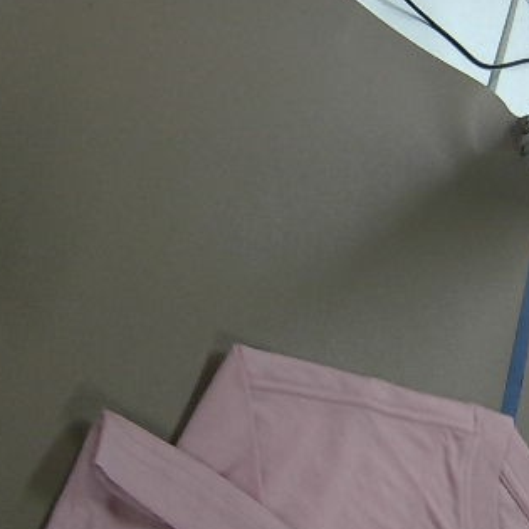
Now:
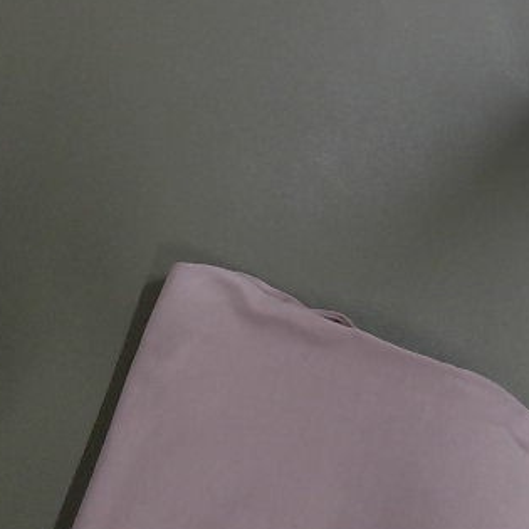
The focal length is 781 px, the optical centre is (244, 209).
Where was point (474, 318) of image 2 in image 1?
[386, 341]
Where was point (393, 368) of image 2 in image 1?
[313, 375]
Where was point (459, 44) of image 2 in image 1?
[390, 118]
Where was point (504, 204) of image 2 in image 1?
[419, 251]
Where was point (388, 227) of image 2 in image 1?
[318, 260]
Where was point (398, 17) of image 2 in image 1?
[340, 92]
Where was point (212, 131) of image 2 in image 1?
[176, 169]
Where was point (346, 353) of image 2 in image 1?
[274, 358]
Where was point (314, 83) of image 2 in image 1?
[265, 138]
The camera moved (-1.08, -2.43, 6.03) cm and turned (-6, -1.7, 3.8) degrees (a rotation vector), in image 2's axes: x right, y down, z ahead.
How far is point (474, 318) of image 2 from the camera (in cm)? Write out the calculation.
Same point in image 1: (386, 341)
Lens distortion: small
With the camera's turn undone = (386, 341) rotated by (6, 1.7, -3.8) degrees = (414, 248)
Shift in y = 248 − 318 = -70 px
Pixels from centre = 248 − 209 = 39 px
Depth = (focal length × move down − pixels from centre × move ahead) ÷ shift = (781 × (-2.43) − 39 × 6.03) ÷ (-70) = (-1897.83 − 235.17) ÷ (-70) = -2133 ÷ (-70) = 30.5 cm
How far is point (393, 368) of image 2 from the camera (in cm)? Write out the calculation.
Same point in image 1: (313, 375)
Lens distortion: small
With the camera's turn undone = (313, 375) rotated by (6, 1.7, -3.8) degrees = (343, 286)
Shift in y = 286 − 368 = -82 px
Pixels from centre = 286 − 209 = 77 px
Depth = (focal length × move down − pixels from centre × move ahead) ÷ shift = (781 × (-2.43) − 77 × 6.03) ÷ (-82) = (-1897.83 − 464.31) ÷ (-82) = -2362.14 ÷ (-82) = 28.8 cm
